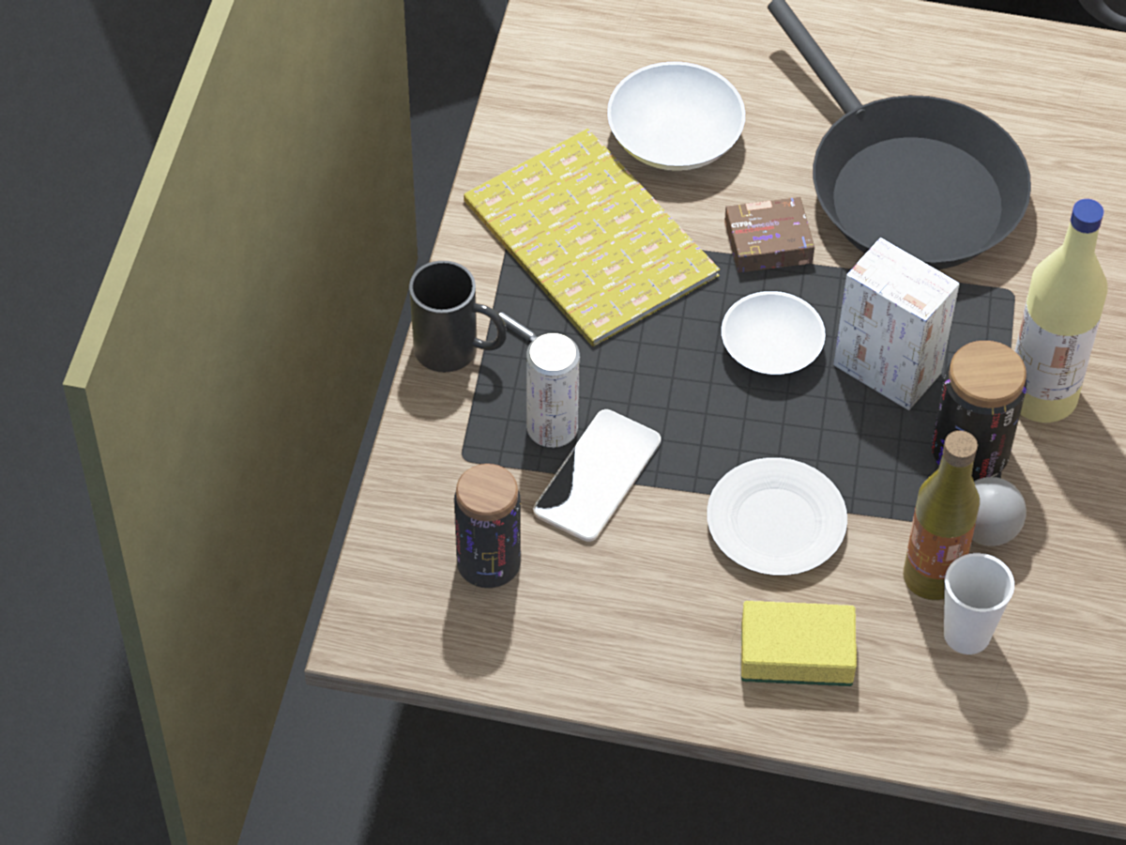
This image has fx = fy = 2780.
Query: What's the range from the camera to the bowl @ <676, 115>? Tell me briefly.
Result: 10.3 feet from the camera.
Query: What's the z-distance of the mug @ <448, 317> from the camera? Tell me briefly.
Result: Roughly 9.4 feet from the viewpoint.
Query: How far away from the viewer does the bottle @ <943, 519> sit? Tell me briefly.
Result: Roughly 8.8 feet from the viewpoint.
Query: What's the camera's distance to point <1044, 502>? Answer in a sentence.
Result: The depth is 9.4 feet.
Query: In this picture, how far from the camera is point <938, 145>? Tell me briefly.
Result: Somewhere near 10.3 feet.
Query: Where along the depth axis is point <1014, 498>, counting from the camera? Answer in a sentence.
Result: Its depth is about 9.1 feet.
